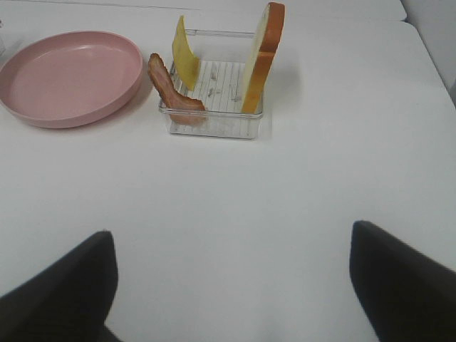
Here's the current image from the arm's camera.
**If each object's y is its pixel distance from the top edge of the image, which is farther from zero, the bacon strip near <174, 100> or the white bread slice near <268, 33>?**
the bacon strip

**If the gripper must move toward the white bread slice near <268, 33>, should it shift left or right in this view?**
right

